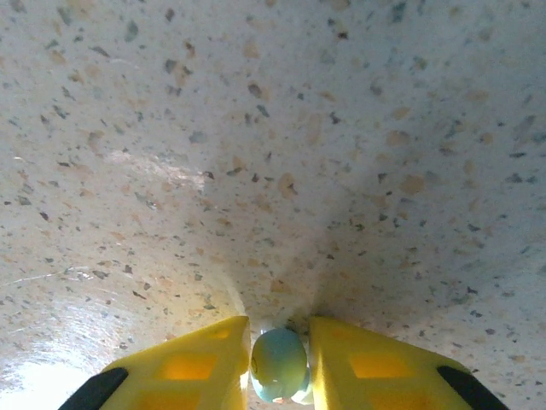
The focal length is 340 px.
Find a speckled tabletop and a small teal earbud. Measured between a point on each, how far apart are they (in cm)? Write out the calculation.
Speckled tabletop: at (281, 154), depth: about 6.4 cm
Small teal earbud: at (279, 363), depth: about 8.2 cm
Gap in the image plane: about 4.9 cm
Depth gap = 8.2 - 6.4 = 1.8 cm
Total distance = sqrt(gap in the image plane^2 + depth gap^2) = sqrt(4.9^2 + 1.8^2) = 5.2 cm
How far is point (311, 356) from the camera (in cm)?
8.7
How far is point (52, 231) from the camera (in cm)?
8.6
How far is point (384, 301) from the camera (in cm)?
8.2
